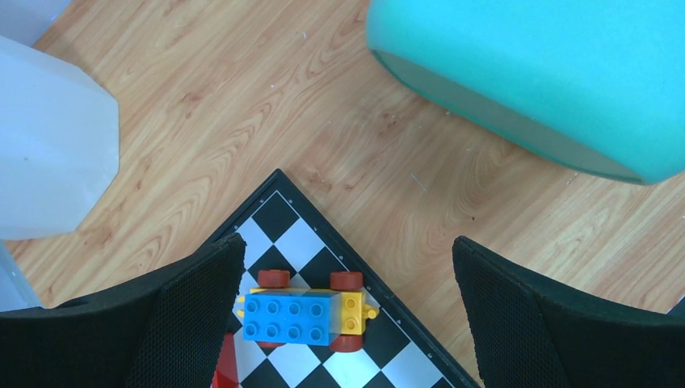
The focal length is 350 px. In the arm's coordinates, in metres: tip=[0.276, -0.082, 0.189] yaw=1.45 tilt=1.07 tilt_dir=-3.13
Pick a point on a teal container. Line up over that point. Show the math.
Teal container: pixel (560, 72)
Where the gripper would land: (394, 253)
Offset right in the image ≈ 0.093 m
Offset up in the image ≈ 0.076 m
Image right, in the arm's axes = (cos(yaw), sin(yaw)) = (cos(1.45), sin(1.45)) = (0.121, 0.993)
Image up, in the arm's axes = (-sin(yaw), cos(yaw)) = (-0.993, 0.121)
Move = offset right · image right + offset up · image up = 0.093 · (0.121, 0.993) + 0.076 · (-0.993, 0.121) = (-0.064, 0.102) m
New position = tip + move = (0.276, -0.082) + (-0.064, 0.102) = (0.212, 0.020) m
Distance to move = √((-0.064)² + 0.102²) = 0.120 m
Already lined up (within 0.02 m)? 0.120 ≥ 0.02, so no
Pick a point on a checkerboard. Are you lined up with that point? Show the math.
Checkerboard: pixel (296, 244)
Where the gripper would land: (394, 253)
Offset right in the image ≈ -0.086 m
Offset up in the image ≈ 0.007 m
Image right, in the arm's axes = (cos(yaw), sin(yaw)) = (cos(1.45), sin(1.45)) = (0.121, 0.993)
Image up, in the arm's axes = (-sin(yaw), cos(yaw)) = (-0.993, 0.121)
Move = offset right · image right + offset up · image up = -0.086 · (0.121, 0.993) + 0.007 · (-0.993, 0.121) = (-0.017, -0.085) m
New position = tip + move = (0.276, -0.082) + (-0.017, -0.085) = (0.259, -0.167) m
Distance to move = √((-0.017)² + (-0.085)²) = 0.087 m
Lined up (within 0.02 m)? 0.087 ≥ 0.02, so no
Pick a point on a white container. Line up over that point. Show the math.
White container: pixel (58, 109)
Where the gripper would land: (394, 253)
Offset right in the image ≈ -0.322 m
Offset up in the image ≈ 0.132 m
Image right, in the arm's axes = (cos(yaw), sin(yaw)) = (cos(1.45), sin(1.45)) = (0.121, 0.993)
Image up, in the arm's axes = (-sin(yaw), cos(yaw)) = (-0.993, 0.121)
Move = offset right · image right + offset up · image up = -0.322 · (0.121, 0.993) + 0.132 · (-0.993, 0.121) = (-0.170, -0.304) m
New position = tip + move = (0.276, -0.082) + (-0.170, -0.304) = (0.106, -0.386) m
Distance to move = √((-0.170)² + (-0.304)²) = 0.348 m
Already lined up (within 0.02 m)? 0.348 ≥ 0.02, so no
